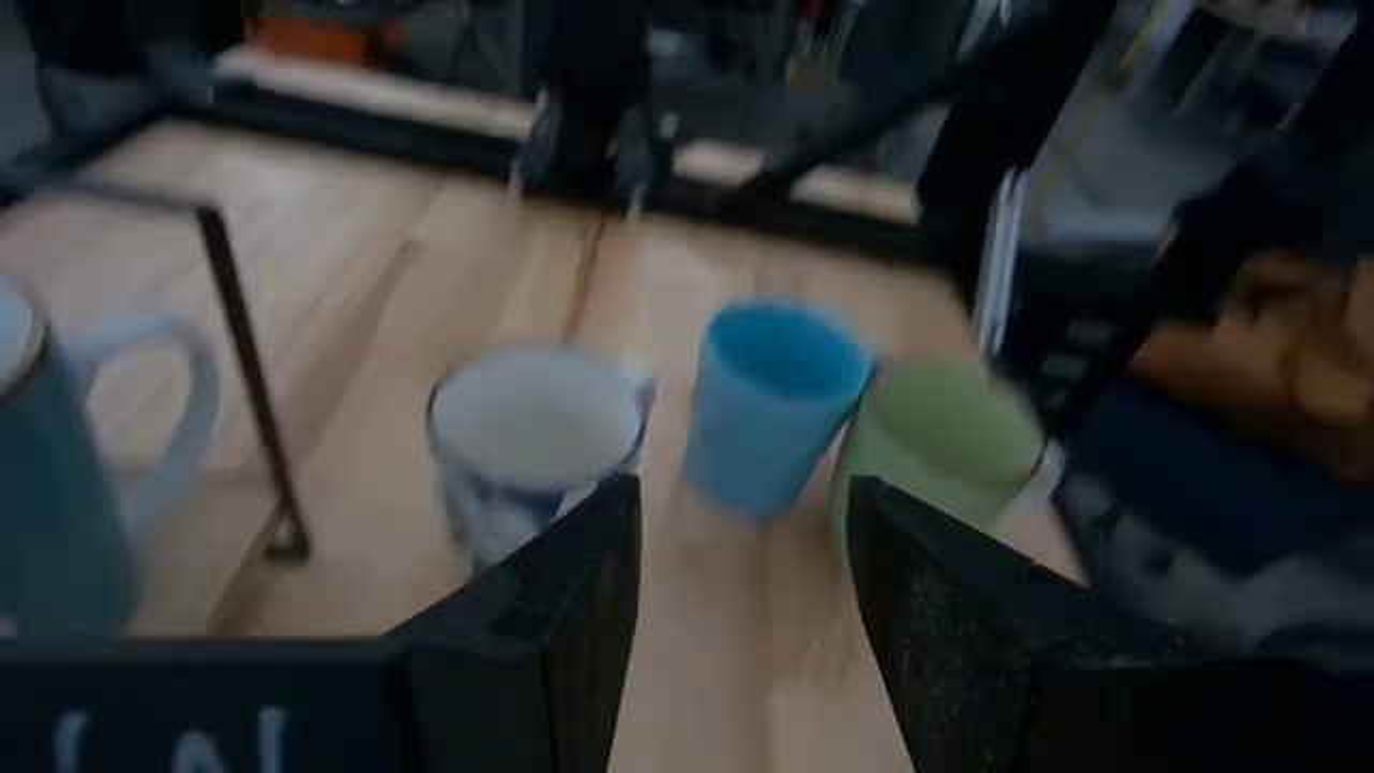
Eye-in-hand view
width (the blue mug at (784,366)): 7.7 cm
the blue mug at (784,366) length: 11.9 cm
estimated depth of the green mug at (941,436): 37.4 cm
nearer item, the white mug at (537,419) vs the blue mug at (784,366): the white mug
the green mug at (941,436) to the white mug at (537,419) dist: 21.7 cm
